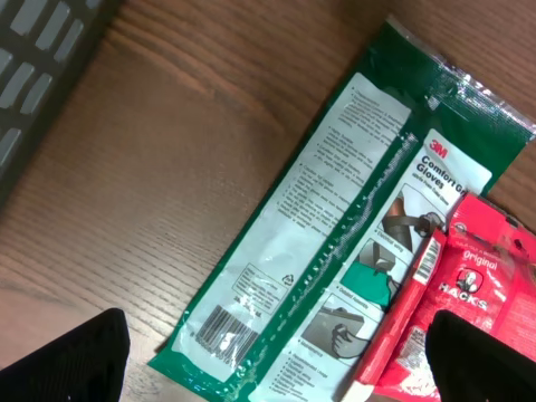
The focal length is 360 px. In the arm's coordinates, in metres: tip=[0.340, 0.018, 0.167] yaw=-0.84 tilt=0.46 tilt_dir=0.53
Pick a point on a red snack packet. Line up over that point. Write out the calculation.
Red snack packet: pixel (501, 279)
Spot straight below the gripper: (251, 246)
Gap right in the image: about 0.171 m
Gap up in the image: about -0.020 m
Image right, in the arm's axes = (cos(yaw), sin(yaw)) = (cos(-0.84), sin(-0.84)) = (0.667, -0.745)
Image up, in the arm's axes = (-sin(yaw), cos(yaw)) = (0.745, 0.667)
Move = gap right * image right + gap up * image up = 0.171 * (0.667, -0.745) + (-0.020) * (0.745, 0.667) = (0.099, -0.141) m
New position = tip + move = (0.340, 0.018) + (0.099, -0.141) = (0.439, -0.123) m
Distance to move = sqrt(0.099^2 + (-0.141)^2) = 0.172 m
Lined up before moving (within 0.02 m)? 0.172 >= 0.02, so no
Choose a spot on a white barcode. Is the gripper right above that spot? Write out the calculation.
White barcode: pixel (226, 336)
Spot straight below the gripper: (251, 246)
Gap right in the image: about -0.018 m
Gap up in the image: about -0.065 m
Image right, in the arm's axes = (cos(yaw), sin(yaw)) = (cos(-0.84), sin(-0.84)) = (0.667, -0.745)
Image up, in the arm's axes = (-sin(yaw), cos(yaw)) = (0.745, 0.667)
Move = gap right * image right + gap up * image up = -0.018 * (0.667, -0.745) + (-0.065) * (0.745, 0.667) = (-0.060, -0.030) m
New position = tip + move = (0.340, 0.018) + (-0.060, -0.030) = (0.280, -0.012) m
Distance to move = sqrt((-0.060)^2 + (-0.030)^2) = 0.067 m
Lined up (within 0.02 m)? 0.067 >= 0.02, so no
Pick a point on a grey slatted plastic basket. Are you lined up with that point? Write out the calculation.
Grey slatted plastic basket: pixel (2, 49)
Spot straight below the gripper: (251, 246)
Gap right in the image: about -0.115 m
Gap up in the image: about 0.100 m
Image right, in the arm's axes = (cos(yaw), sin(yaw)) = (cos(-0.84), sin(-0.84)) = (0.667, -0.745)
Image up, in the arm's axes = (-sin(yaw), cos(yaw)) = (0.745, 0.667)
Move = gap right * image right + gap up * image up = -0.115 * (0.667, -0.745) + 0.100 * (0.745, 0.667) = (-0.002, 0.152) m
New position = tip + move = (0.340, 0.018) + (-0.002, 0.152) = (0.338, 0.170) m
Distance to move = sqrt((-0.002)^2 + 0.152^2) = 0.152 m
Lined up (within 0.02 m)? 0.152 >= 0.02, so no
